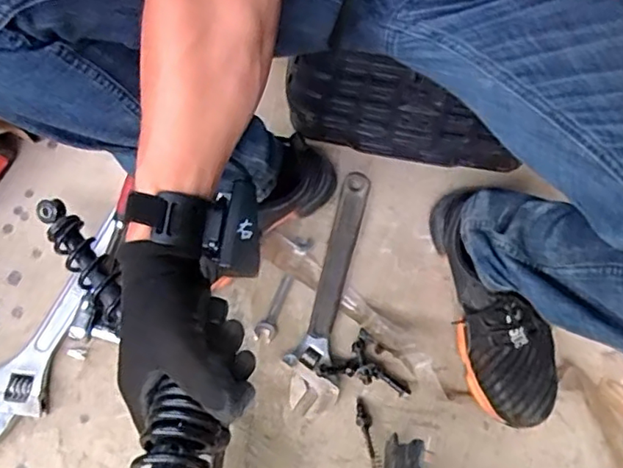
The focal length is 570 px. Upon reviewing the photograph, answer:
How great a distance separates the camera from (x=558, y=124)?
1.273ft

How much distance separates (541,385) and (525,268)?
193 mm

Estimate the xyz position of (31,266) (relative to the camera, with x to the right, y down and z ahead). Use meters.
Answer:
(-0.347, 0.040, 0.714)

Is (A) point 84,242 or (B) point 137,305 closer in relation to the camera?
(B) point 137,305

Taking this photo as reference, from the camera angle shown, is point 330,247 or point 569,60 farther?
point 330,247

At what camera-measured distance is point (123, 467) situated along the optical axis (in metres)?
0.646

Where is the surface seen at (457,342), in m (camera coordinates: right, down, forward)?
(0.170, 0.126, 0.671)

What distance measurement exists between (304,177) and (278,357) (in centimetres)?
21.5

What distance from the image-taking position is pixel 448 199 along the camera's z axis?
0.693 m

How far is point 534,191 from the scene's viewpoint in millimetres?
740

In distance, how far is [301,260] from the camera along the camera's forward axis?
27.88 inches

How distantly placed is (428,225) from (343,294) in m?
0.141

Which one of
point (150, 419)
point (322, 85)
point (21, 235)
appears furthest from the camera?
point (21, 235)

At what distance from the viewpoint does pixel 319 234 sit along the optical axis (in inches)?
28.29

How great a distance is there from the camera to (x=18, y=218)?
2.399 feet

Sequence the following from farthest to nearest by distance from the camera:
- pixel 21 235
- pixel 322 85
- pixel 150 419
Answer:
pixel 21 235, pixel 322 85, pixel 150 419

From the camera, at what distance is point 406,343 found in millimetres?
641

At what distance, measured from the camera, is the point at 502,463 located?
65.7 cm

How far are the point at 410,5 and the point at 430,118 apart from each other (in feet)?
0.758

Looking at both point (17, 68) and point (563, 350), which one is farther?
point (563, 350)

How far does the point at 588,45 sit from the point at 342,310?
16.18 inches

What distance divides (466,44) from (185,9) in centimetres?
20.9

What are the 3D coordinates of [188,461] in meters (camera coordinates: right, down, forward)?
(-0.076, 0.141, 0.357)
